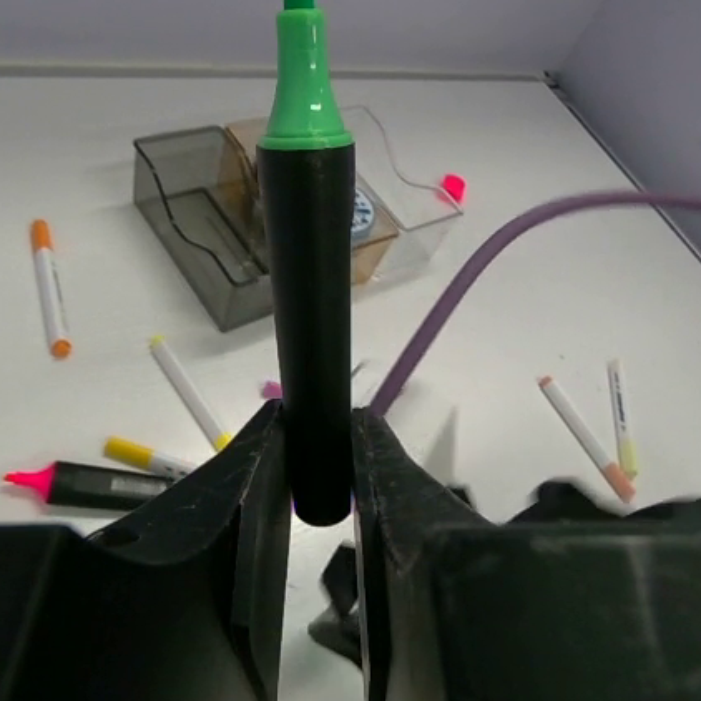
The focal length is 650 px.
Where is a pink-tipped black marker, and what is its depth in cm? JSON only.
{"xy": [62, 484], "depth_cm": 38.5}
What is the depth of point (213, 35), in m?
0.700
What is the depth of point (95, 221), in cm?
52.8
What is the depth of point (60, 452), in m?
0.412
